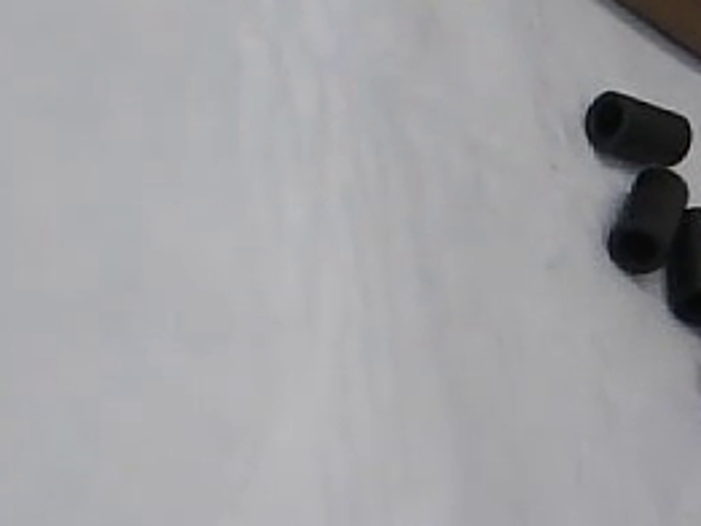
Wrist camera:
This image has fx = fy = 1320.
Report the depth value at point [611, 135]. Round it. 16 inches or so.
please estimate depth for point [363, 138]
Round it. Approximately 13 inches.
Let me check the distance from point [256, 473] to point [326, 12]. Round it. Roughly 6 inches in a straight line.
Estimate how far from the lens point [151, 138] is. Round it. Estimated at 11 inches.
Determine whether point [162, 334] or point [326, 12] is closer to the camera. I'd say point [162, 334].
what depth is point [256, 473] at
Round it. Around 10 inches.
